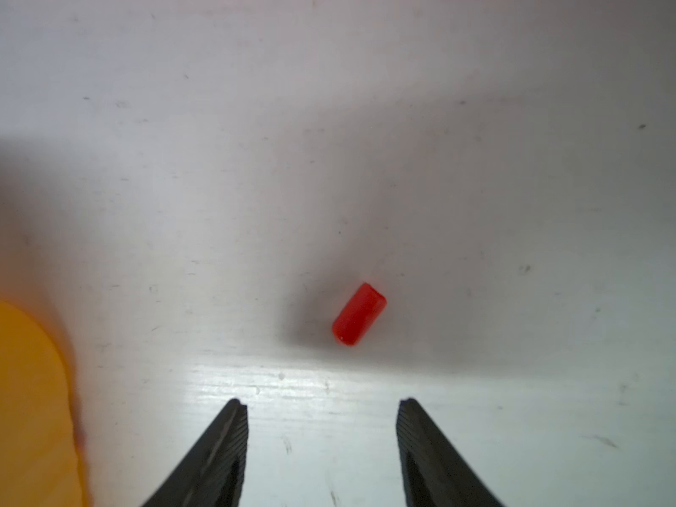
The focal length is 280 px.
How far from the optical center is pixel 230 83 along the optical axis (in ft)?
0.33

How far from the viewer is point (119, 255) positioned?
0.357ft

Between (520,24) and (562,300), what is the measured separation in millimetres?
93

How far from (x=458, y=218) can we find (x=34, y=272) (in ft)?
0.57

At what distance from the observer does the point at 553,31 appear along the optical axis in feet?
0.34

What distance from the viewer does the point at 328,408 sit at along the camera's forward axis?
0.397ft

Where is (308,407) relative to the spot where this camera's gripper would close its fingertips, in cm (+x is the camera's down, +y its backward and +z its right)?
(1.1, -2.6, -0.6)

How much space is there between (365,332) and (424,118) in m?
0.08

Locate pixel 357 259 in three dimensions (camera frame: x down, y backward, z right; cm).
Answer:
(0.2, -11.2, 0.7)

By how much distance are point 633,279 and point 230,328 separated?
15.4cm

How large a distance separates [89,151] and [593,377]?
0.21 metres

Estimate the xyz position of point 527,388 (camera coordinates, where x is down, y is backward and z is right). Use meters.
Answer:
(0.050, -0.119, 0.075)

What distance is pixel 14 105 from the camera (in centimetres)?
10.1

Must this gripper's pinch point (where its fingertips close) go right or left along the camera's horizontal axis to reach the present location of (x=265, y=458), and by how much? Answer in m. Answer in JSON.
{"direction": "left", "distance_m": 0.026}

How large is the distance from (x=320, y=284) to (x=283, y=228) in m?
0.03

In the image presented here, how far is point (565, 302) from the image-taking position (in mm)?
114

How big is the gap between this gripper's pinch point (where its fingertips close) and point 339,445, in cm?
3.9

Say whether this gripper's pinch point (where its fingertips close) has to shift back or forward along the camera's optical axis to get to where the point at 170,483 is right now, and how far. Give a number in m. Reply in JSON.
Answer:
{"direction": "back", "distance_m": 0.037}

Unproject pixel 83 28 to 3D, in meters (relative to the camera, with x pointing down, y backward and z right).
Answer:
(-0.079, -0.099, -0.095)

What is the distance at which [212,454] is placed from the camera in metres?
0.07

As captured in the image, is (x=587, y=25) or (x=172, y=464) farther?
(x=172, y=464)

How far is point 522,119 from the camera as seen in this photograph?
0.11m

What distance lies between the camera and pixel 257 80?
4.01 inches

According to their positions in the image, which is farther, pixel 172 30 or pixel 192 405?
pixel 192 405
